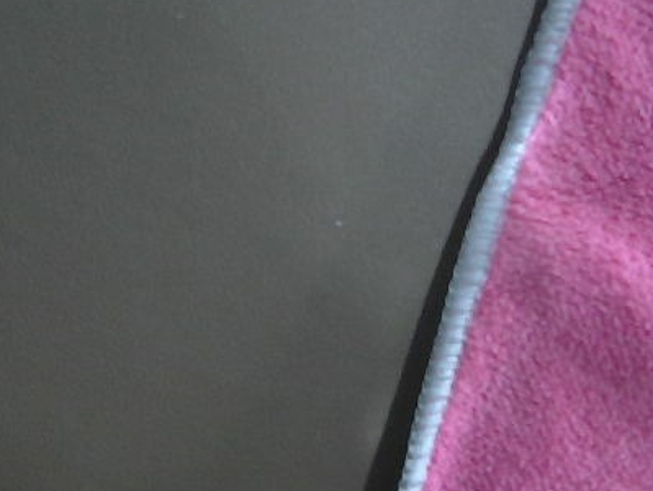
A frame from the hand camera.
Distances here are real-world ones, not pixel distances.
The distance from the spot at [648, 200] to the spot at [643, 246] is 1.0 centimetres.
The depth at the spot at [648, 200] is 16.0 centimetres.
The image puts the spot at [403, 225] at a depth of 15.9 centimetres.
